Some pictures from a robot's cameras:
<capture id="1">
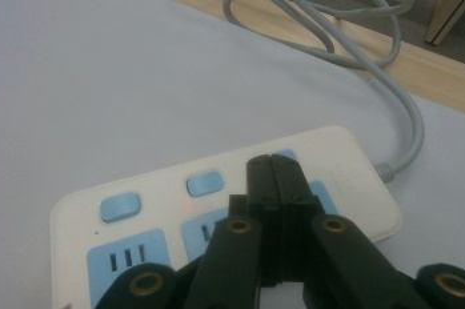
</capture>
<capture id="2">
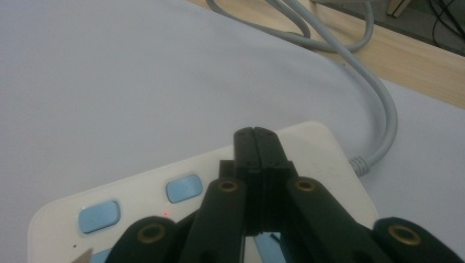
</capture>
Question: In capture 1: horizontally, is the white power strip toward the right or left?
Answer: left

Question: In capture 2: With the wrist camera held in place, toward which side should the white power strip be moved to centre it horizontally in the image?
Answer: right

